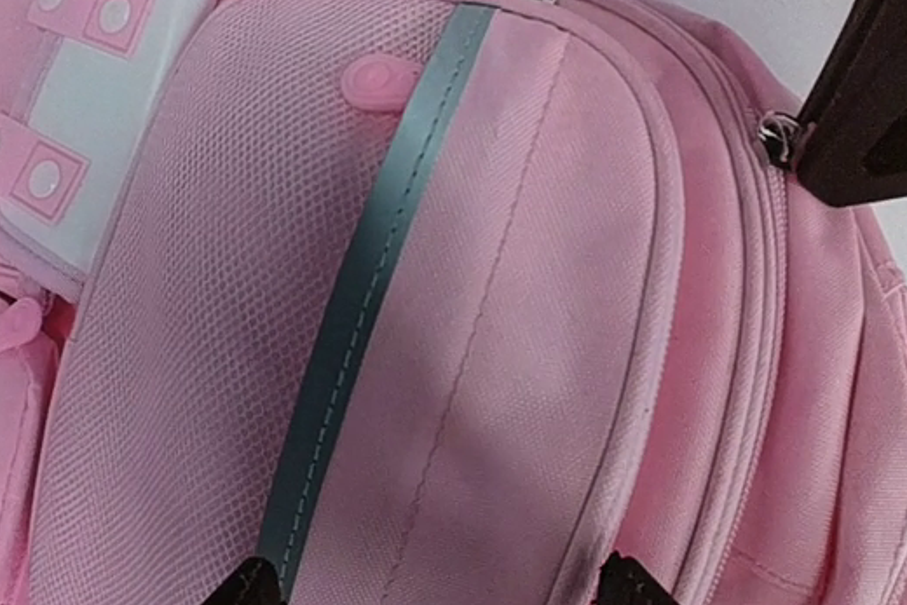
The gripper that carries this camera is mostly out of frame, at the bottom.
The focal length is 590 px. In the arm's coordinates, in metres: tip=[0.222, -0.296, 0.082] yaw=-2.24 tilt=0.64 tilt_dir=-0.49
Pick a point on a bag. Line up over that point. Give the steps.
Bag: pixel (325, 164)
Where the gripper would land: (452, 577)
Offset right in the picture ~ -0.028 m
Offset up in the picture ~ 0.082 m
Picture right, in the arm's axes = (cos(yaw), sin(yaw)) = (cos(-2.24), sin(-2.24)) = (-0.620, -0.784)
Picture up, in the arm's axes = (-sin(yaw), cos(yaw)) = (0.784, -0.620)
Move = offset right * picture right + offset up * picture up = -0.028 * (-0.620, -0.784) + 0.082 * (0.784, -0.620) = (0.082, -0.029) m
Goal = tip + move = (0.222, -0.296) + (0.082, -0.029) = (0.304, -0.325) m
Length of the move = sqrt(0.082**2 + (-0.029)**2) = 0.087 m
Lined up before the move (within 0.02 m)? 0.087 >= 0.02, so no
